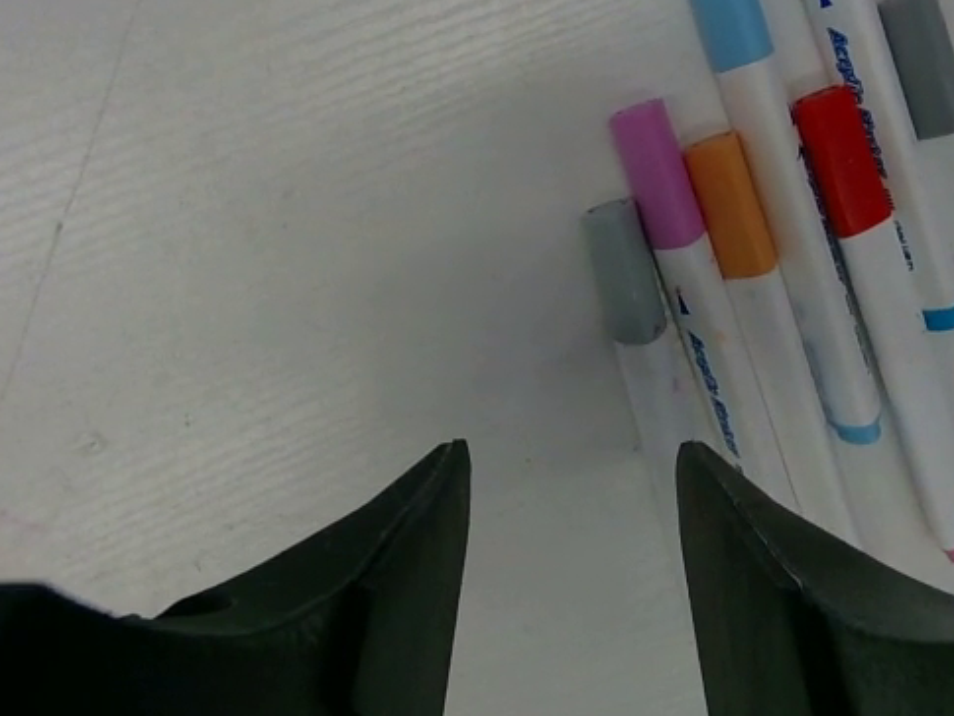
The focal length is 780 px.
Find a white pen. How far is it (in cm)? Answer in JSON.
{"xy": [827, 117], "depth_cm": 16.0}
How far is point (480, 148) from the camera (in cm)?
16.5
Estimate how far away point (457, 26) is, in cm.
15.7
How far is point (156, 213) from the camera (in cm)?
16.3
